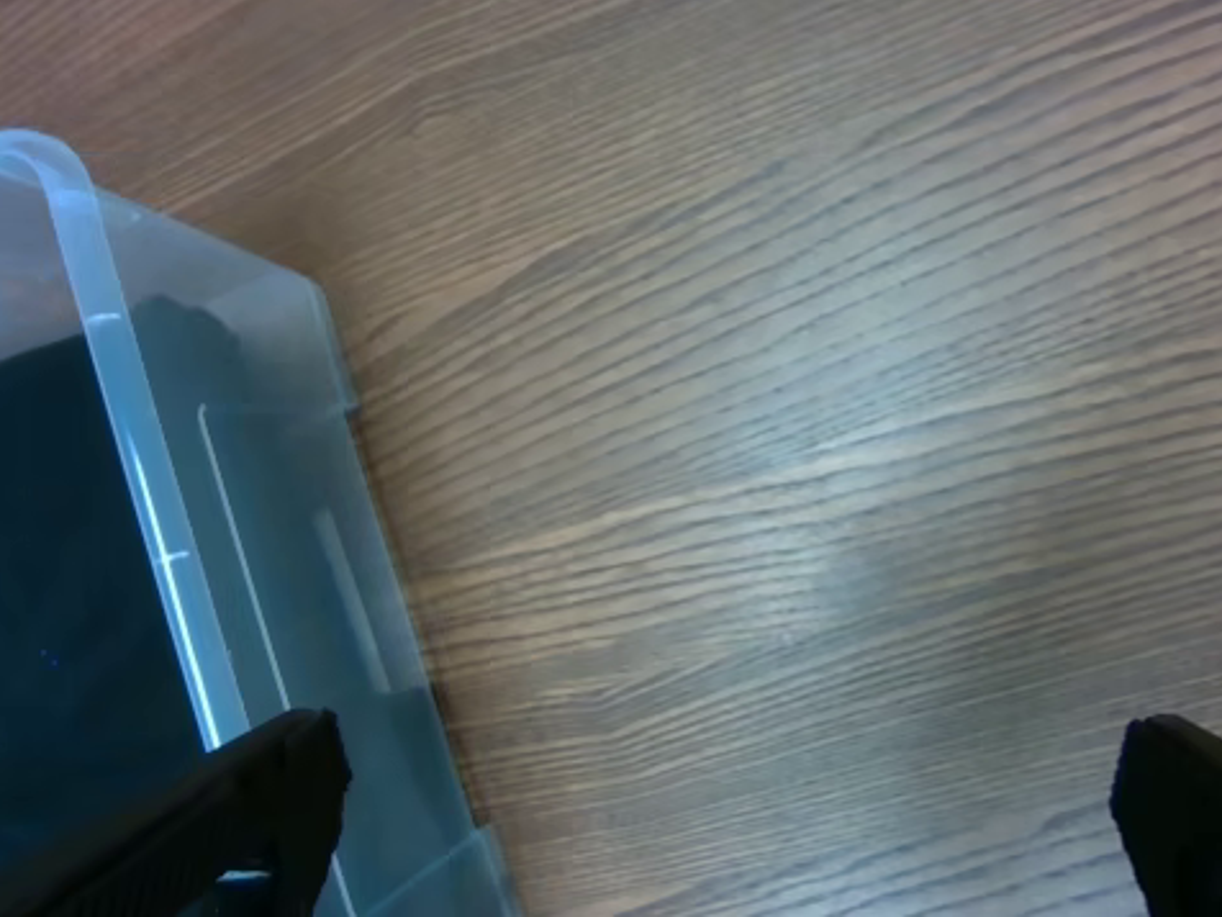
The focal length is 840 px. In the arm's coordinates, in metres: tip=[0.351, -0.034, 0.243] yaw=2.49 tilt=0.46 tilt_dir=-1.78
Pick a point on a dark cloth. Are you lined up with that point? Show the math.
Dark cloth: pixel (32, 507)
Spot straight below the gripper: (860, 530)
Offset right in the picture ≈ -0.364 m
Offset up in the picture ≈ 0.004 m
Picture right, in the arm's axes = (cos(yaw), sin(yaw)) = (cos(2.49), sin(2.49)) = (-0.795, 0.606)
Picture up, in the arm's axes = (-sin(yaw), cos(yaw)) = (-0.606, -0.795)
Move = offset right × picture right + offset up × picture up = -0.364 × (-0.795, 0.606) + 0.004 × (-0.606, -0.795) = (0.287, -0.224) m
Goal = tip + move = (0.351, -0.034) + (0.287, -0.224) = (0.638, -0.258) m
Distance to move = √(0.287² + (-0.224)²) = 0.364 m
Lined up (within 0.02 m)? 0.364 ≥ 0.02, so no
